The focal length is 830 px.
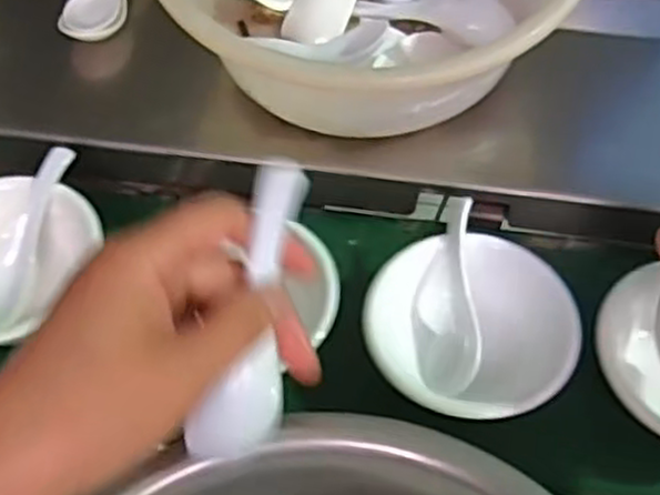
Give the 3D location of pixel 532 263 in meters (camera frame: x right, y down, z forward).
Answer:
(0.115, 0.009, 0.470)

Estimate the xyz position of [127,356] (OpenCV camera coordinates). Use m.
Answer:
(-0.061, 0.033, 0.252)

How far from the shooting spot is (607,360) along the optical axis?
1.472 ft

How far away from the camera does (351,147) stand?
54.0 cm

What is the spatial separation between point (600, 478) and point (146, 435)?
29.1 centimetres

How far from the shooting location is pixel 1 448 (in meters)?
0.240

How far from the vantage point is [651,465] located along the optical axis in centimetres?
45.0

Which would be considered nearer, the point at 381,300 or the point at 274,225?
the point at 274,225

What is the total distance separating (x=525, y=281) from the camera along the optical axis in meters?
0.470

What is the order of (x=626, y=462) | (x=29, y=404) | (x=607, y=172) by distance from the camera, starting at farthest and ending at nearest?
(x=607, y=172) > (x=626, y=462) > (x=29, y=404)

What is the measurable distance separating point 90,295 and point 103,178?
277 millimetres

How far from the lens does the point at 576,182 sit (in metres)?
0.659

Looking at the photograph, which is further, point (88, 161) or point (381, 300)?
point (88, 161)

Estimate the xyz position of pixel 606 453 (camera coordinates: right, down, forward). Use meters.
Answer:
(0.151, 0.113, 0.455)

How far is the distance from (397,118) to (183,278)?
244mm

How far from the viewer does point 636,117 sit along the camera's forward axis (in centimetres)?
63.7

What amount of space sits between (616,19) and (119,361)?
504 mm

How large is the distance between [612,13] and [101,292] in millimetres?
492

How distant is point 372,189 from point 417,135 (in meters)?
0.047

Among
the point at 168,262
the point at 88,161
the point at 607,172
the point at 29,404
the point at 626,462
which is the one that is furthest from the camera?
the point at 607,172

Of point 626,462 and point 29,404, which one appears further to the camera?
point 626,462

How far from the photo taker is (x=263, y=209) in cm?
29.5

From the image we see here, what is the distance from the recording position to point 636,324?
0.484m
